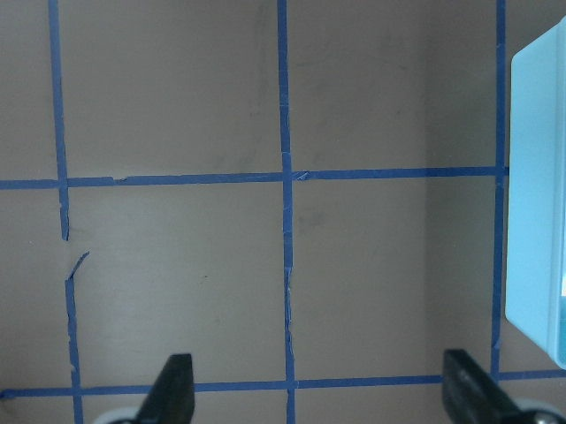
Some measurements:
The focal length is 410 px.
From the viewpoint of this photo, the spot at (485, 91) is 450 mm away.
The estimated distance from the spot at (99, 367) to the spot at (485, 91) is 535 mm.
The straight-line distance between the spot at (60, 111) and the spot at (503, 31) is 488 mm.
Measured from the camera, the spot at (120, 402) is 478 mm away.
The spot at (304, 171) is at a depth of 455 mm.
